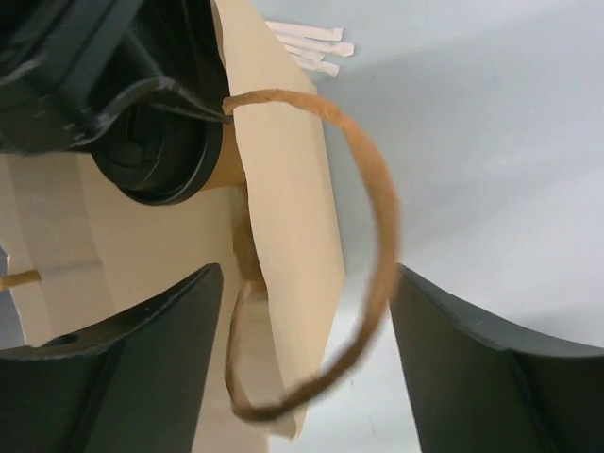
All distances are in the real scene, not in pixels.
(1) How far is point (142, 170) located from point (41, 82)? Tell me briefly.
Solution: Close to 11.4 cm.
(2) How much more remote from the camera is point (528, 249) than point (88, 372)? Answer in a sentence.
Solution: Point (528, 249) is 31.2 cm farther back.
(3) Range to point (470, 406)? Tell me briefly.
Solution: 7.5 cm from the camera.
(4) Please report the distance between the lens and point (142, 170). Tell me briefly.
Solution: Estimated at 17.7 cm.
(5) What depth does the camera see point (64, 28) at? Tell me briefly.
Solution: 7.0 cm from the camera.
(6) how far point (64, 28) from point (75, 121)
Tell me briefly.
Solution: Straight line: 1.7 cm.
